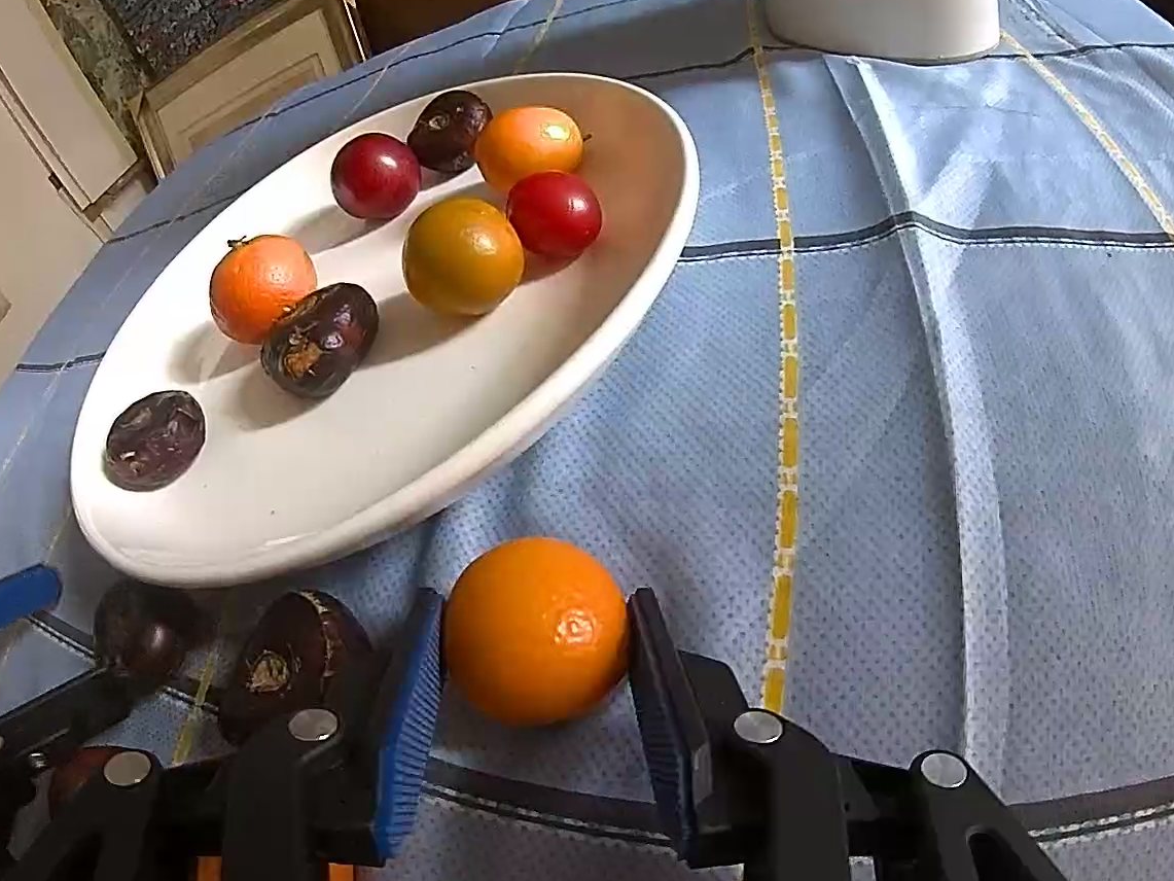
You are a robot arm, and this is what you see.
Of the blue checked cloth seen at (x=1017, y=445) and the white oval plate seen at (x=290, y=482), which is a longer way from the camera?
Probably the white oval plate.
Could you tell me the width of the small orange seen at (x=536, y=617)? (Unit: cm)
3 centimeters, roughly.
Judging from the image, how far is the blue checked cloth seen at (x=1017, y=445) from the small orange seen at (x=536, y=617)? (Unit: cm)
Just about 12 centimeters.
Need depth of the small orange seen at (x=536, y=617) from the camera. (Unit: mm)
Its depth is about 106 millimeters.
